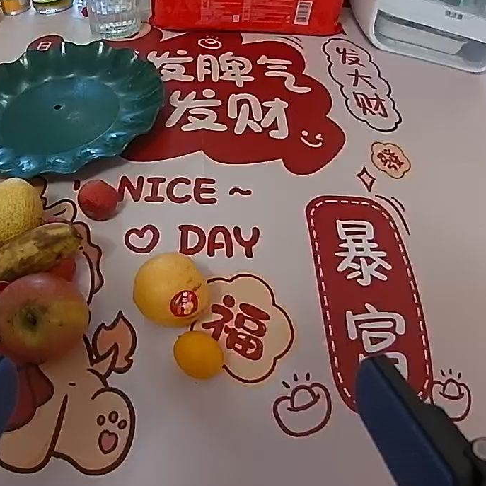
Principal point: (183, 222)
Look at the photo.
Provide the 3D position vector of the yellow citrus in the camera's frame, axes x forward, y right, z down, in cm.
(29.3, -1.2, 3.8)
